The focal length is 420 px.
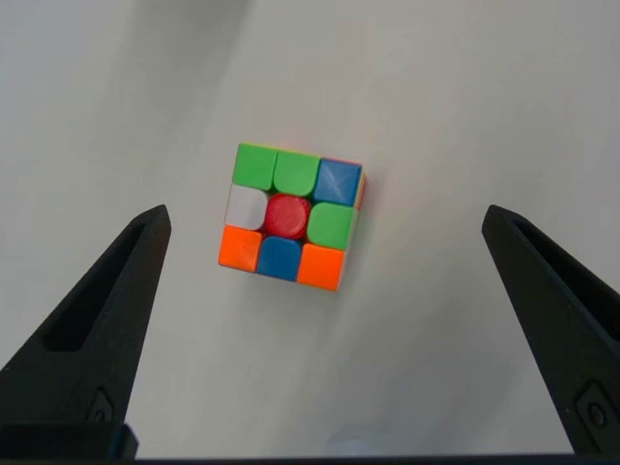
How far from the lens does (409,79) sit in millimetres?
223

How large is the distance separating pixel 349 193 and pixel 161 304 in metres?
0.148

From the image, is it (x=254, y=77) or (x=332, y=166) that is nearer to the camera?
(x=332, y=166)

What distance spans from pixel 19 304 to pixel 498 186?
1.012 feet

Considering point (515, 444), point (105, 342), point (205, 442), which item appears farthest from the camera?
point (205, 442)

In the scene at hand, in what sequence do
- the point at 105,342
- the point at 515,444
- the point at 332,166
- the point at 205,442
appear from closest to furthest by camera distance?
1. the point at 105,342
2. the point at 332,166
3. the point at 515,444
4. the point at 205,442

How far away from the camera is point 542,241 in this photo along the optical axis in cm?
10.2

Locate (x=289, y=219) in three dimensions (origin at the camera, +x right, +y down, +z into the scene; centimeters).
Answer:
(-0.9, -0.6, 18.0)

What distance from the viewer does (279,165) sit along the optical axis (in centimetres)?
18.0

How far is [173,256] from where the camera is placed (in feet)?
0.829

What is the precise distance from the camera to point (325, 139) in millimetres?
233

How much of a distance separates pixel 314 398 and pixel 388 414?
0.043m

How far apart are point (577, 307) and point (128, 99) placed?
257 millimetres

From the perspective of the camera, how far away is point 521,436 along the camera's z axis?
0.221m

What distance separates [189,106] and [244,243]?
11.0 centimetres

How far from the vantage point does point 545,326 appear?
0.092 meters

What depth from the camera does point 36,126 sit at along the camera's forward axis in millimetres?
266

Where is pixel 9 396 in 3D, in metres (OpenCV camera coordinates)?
(-0.046, 0.025, 0.062)

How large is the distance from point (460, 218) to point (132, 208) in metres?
0.194

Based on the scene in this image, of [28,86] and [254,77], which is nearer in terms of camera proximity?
[254,77]

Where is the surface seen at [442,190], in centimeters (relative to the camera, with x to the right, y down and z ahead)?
(7.0, -2.2, 22.3)

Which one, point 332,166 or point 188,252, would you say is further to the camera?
point 188,252

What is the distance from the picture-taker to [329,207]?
0.177 metres
